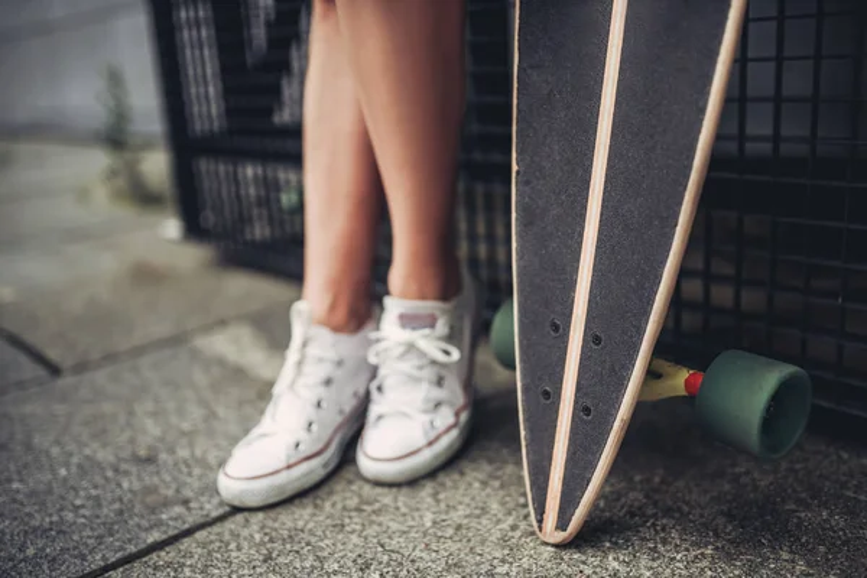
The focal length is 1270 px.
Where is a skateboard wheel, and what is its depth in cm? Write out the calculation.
Position in the image: (755, 403)
Opposite edges: (701, 385), (807, 421)
Size in pixels = sqrt((807 - 701)**2 + (421 - 385)**2) = 112 px
Actual size ~ 8.3 cm
Depth = focal length * actual size / size in pixels = 1270 * 8.3 / 112 = 94.1 cm
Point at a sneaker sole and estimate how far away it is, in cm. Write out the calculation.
Position in the image: (289, 476)
Opposite edges: (227, 503), (363, 424)
Size in pixels = sqrt((363 - 227)**2 + (503 - 424)**2) = 157 px
Actual size ~ 13.3 cm
Depth = focal length * actual size / size in pixels = 1270 * 13.3 / 157 = 107.6 cm
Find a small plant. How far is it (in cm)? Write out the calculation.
Position in the image: (123, 143)
Opposite edges: (106, 67), (136, 204)
Size in pixels = sqrt((136 - 106)**2 + (204 - 67)**2) = 140 px
Actual size ~ 27.1 cm
Depth = focal length * actual size / size in pixels = 1270 * 27.1 / 140 = 245.8 cm
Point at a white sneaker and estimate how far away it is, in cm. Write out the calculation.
Position in the image: (419, 387)
Opposite edges: (395, 483), (464, 275)
Size in pixels = sqrt((464 - 395)**2 + (483 - 275)**2) = 219 px
Actual size ~ 19.1 cm
Depth = focal length * actual size / size in pixels = 1270 * 19.1 / 219 = 110.8 cm
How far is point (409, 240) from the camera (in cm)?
109.7
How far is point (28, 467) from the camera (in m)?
1.18
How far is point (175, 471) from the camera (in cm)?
115.0
